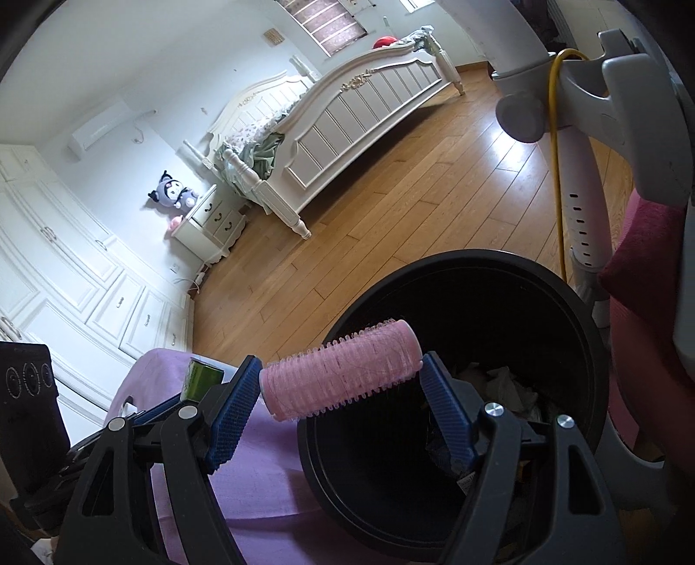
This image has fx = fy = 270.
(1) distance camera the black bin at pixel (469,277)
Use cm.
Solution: approximately 24.5 centimeters
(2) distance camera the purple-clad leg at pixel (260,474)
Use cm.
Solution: approximately 20.3 centimeters
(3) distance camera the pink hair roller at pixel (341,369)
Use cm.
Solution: approximately 11.0 centimeters
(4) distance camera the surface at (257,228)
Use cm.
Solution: approximately 238.4 centimeters
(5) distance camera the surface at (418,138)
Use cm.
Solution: approximately 153.7 centimeters
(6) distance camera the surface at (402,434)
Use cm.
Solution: approximately 33.7 centimeters
